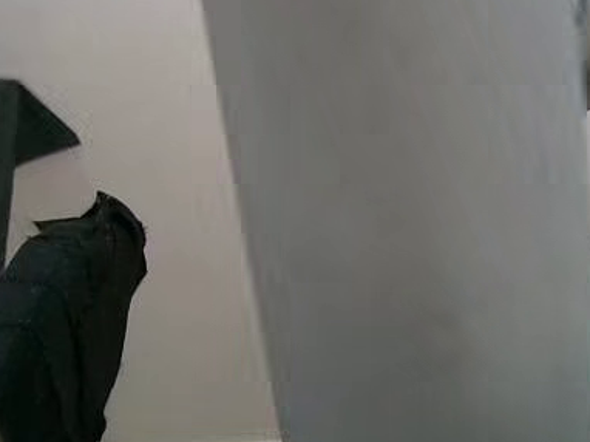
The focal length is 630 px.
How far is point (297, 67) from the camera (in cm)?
6.2
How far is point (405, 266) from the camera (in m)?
0.061
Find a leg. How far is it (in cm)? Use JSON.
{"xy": [399, 161], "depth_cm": 6.0}
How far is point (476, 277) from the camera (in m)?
0.061
